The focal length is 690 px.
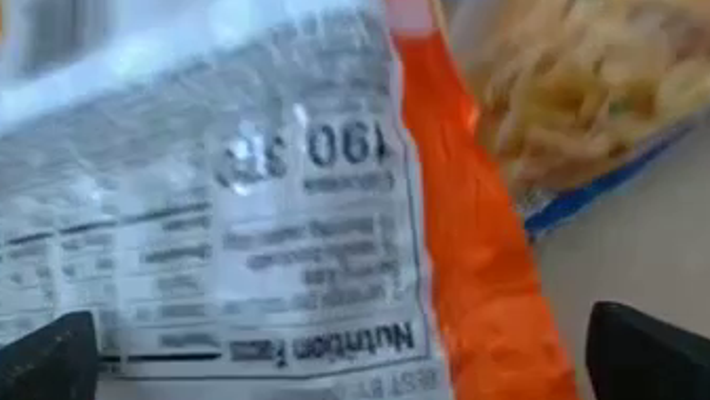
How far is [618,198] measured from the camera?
14.8 cm

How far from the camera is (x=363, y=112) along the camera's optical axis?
9.1cm

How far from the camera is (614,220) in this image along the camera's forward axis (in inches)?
5.78

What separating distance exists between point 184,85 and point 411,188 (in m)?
0.038

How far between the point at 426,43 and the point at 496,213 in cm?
2.6

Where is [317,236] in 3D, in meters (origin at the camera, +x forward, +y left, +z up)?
(0.090, 0.005, -0.005)

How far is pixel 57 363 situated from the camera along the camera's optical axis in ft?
0.286

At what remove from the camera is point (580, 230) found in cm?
14.8

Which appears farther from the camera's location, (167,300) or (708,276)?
(708,276)

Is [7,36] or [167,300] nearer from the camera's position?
[167,300]

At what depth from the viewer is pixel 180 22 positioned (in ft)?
0.346

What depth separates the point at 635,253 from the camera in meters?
0.144

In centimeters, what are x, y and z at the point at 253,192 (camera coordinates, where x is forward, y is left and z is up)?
(9.5, 1.4, 0.1)

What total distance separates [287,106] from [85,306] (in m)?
0.048

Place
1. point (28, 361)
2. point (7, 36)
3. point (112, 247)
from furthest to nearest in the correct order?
point (7, 36), point (112, 247), point (28, 361)

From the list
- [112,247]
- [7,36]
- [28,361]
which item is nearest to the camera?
[28,361]

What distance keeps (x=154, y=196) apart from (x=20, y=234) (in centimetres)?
3.2

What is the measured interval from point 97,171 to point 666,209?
11.0cm

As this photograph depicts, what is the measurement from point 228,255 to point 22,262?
0.046m

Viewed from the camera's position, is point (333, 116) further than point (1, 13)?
No

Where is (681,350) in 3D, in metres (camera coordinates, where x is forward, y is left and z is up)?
(0.091, -0.041, -0.019)

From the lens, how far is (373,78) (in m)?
0.092

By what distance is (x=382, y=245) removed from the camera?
0.297 ft
